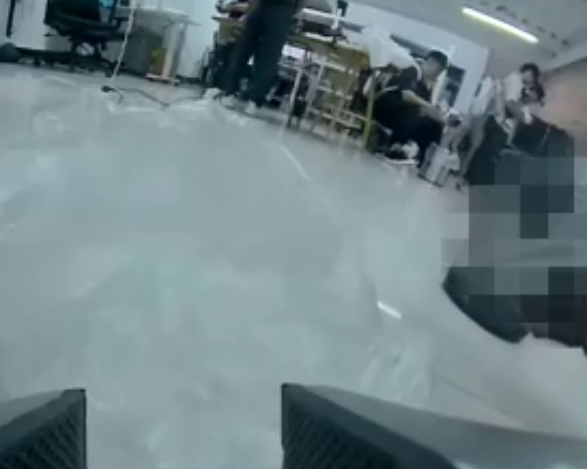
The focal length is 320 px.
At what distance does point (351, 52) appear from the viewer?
225.8 centimetres

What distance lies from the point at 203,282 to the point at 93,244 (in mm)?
130

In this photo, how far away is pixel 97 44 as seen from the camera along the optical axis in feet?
8.890

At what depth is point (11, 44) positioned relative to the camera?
173.9 centimetres

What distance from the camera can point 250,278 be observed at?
0.388 meters

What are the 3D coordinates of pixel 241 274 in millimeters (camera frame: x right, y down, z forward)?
(-61, 48, 387)

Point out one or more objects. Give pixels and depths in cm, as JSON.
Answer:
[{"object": "bag", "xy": [164, 276], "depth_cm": 32.0}]

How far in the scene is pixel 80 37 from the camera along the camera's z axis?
6.824 ft

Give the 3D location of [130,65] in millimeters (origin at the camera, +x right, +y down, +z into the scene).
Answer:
(-1981, -2231, 3531)

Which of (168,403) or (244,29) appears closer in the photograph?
(168,403)

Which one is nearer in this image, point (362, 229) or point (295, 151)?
point (362, 229)

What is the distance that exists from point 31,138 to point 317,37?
239.6 centimetres

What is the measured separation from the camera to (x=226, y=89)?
8.312ft

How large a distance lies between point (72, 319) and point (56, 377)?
59mm

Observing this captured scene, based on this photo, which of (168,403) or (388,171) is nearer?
(168,403)

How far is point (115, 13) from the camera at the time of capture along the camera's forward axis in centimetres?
282.2

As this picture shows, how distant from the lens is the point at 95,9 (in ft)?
7.565

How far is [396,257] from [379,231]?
12.7 cm
